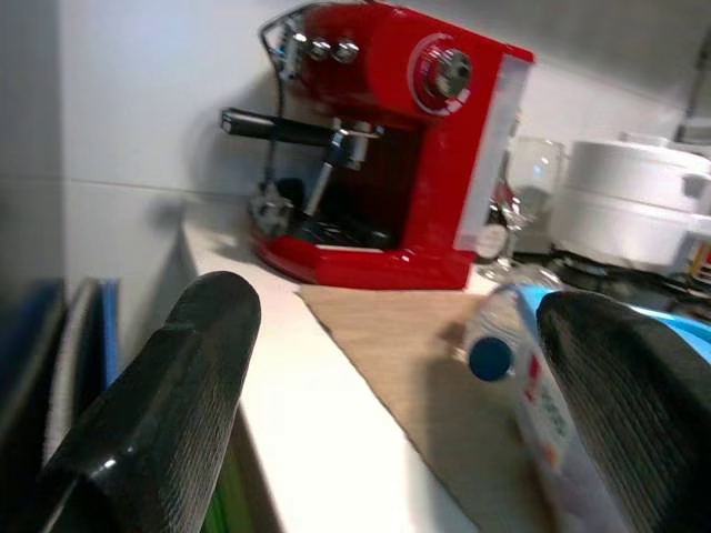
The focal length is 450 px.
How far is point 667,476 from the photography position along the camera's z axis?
0.062m

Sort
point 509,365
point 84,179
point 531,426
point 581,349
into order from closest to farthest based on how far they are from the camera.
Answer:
point 581,349 < point 531,426 < point 509,365 < point 84,179

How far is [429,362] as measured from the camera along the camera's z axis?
1.103 ft

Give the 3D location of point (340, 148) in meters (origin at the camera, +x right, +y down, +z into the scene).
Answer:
(-0.017, -0.118, 0.447)

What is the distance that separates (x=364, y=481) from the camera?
0.210m

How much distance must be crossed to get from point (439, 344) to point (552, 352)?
11.04 inches

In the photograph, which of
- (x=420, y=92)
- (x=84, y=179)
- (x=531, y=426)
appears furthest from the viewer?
(x=84, y=179)

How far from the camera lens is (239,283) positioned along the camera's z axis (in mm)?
97

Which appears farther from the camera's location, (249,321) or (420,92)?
(420,92)

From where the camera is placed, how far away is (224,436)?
8.2 centimetres

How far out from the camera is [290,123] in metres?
0.473

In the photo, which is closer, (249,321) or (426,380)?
(249,321)

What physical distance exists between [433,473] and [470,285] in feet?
1.200

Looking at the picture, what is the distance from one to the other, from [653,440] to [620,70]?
1008 millimetres

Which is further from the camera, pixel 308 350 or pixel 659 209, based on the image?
pixel 659 209

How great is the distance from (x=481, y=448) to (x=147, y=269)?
50.5cm

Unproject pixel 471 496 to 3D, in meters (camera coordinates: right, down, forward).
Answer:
(0.054, 0.108, 0.213)

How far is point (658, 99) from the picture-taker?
94.1cm

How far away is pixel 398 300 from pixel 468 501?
257 millimetres

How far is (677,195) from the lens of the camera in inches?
24.21

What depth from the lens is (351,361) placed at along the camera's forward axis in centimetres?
31.9

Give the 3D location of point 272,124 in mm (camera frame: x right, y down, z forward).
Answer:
(-88, -147, 465)

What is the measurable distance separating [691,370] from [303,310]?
34.2cm
